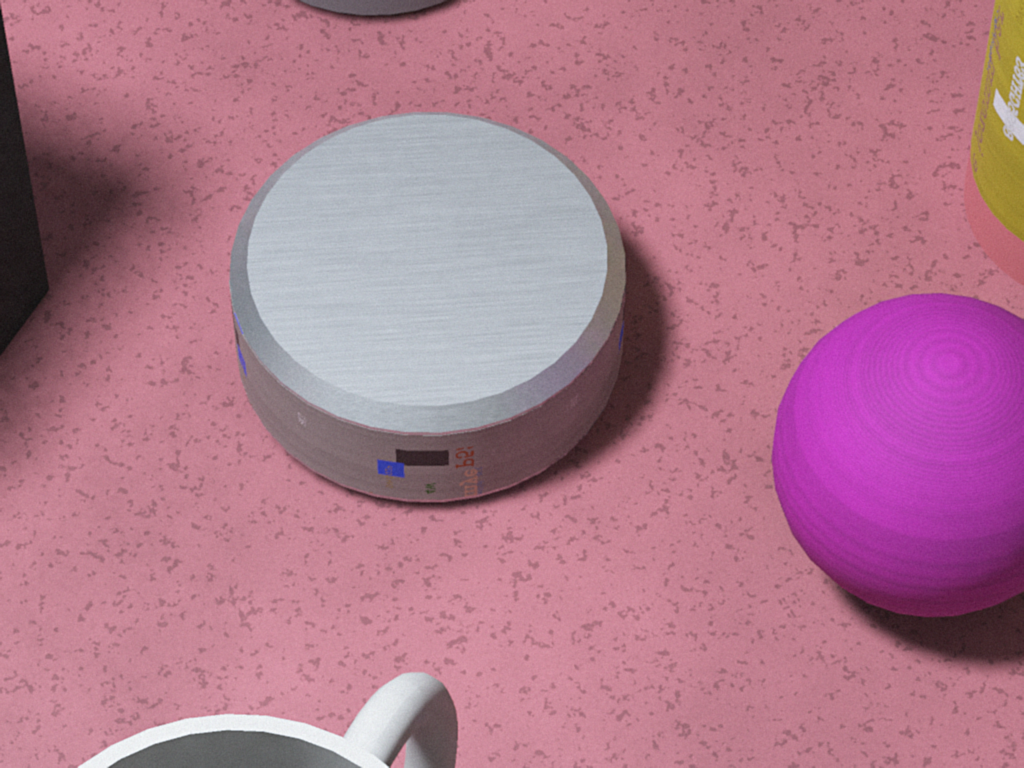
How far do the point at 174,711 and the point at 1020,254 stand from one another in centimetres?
21.4

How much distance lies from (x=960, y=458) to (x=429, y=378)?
0.377 feet

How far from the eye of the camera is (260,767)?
65.7cm

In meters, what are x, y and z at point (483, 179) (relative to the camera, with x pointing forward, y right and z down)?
(0.805, -0.006, -0.044)

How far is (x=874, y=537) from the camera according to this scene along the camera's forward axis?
0.74 meters

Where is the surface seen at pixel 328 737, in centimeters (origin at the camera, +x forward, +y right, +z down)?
(64.5, -3.2, 6.1)

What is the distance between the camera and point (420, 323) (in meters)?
0.78

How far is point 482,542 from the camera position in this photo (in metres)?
0.79

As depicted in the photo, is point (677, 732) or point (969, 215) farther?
point (969, 215)

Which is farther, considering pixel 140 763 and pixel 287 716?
pixel 287 716

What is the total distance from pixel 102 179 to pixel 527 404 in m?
0.13

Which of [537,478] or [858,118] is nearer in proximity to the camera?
[537,478]

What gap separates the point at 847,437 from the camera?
29.17 inches

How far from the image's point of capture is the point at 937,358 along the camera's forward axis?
74.0 centimetres

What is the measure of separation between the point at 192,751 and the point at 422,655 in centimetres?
13.3

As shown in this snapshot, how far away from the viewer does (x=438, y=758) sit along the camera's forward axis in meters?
0.70

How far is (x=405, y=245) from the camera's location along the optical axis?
79.5 cm
